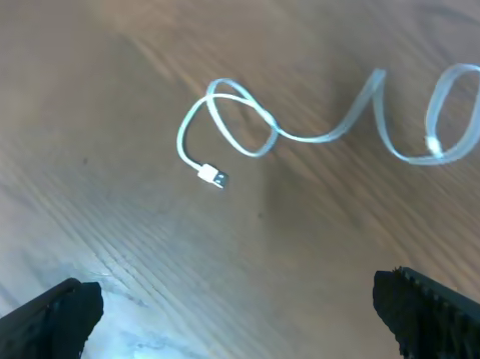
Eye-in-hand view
Which way is the small USB plug seen at (210, 175) from the fingertips, left or right, and how far? [mm] 23 to the left
If the hand keeps moving straight where it points, how far until the fingertips are level with the small USB plug seen at (210, 175)? [mm] Number only. 216
